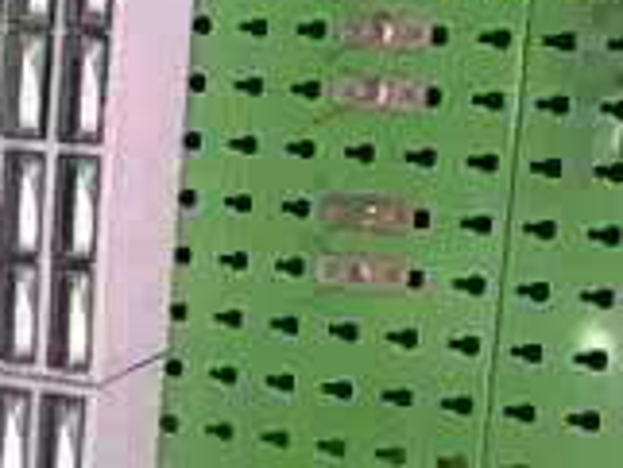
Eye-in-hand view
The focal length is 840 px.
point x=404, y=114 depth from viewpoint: 70 cm
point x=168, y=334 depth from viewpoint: 73 cm
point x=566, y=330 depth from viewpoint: 68 cm
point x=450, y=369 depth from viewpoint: 69 cm
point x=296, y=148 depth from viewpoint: 73 cm
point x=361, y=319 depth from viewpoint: 70 cm
